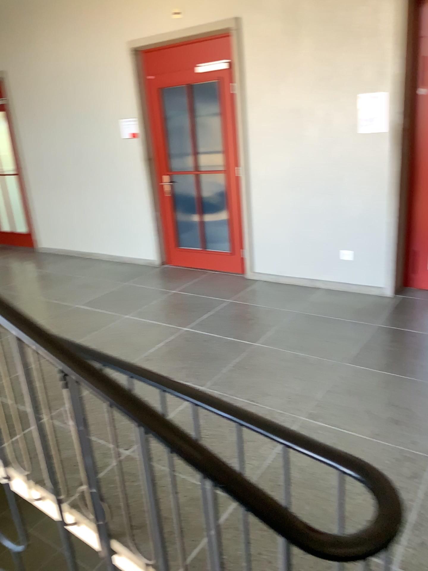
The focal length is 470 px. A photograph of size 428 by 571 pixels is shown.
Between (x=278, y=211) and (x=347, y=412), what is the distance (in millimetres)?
2450

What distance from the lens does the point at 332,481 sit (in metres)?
2.12

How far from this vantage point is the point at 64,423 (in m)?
2.57

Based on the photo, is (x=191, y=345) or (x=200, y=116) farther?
(x=200, y=116)

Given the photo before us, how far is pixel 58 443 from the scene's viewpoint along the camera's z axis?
2410mm

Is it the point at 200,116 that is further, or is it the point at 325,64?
the point at 200,116

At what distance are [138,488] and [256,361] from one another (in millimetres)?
1368

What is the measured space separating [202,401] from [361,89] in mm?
3028

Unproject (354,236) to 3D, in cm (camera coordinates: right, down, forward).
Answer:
(128, -39, 428)

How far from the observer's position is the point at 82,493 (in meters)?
2.05

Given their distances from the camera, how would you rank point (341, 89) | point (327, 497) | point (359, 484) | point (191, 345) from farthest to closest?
point (341, 89)
point (191, 345)
point (327, 497)
point (359, 484)

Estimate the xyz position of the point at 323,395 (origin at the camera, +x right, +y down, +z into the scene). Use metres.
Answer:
(0.66, 0.69, 2.82)

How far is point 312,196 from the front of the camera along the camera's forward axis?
14.4ft

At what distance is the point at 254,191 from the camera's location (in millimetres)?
4727

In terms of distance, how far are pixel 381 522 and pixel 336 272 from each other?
12.3 feet

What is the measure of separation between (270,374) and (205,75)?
312cm

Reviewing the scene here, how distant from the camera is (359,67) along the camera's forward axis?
3.83 meters

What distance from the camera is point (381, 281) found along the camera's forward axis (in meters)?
4.21

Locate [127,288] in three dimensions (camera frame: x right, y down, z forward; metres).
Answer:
(-0.91, 0.09, 4.98)

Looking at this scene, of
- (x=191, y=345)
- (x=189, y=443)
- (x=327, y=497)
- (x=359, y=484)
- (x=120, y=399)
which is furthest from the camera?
(x=191, y=345)

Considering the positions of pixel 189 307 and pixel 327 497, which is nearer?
pixel 327 497

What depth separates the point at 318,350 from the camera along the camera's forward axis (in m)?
3.36

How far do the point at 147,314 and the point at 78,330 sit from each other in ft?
2.00
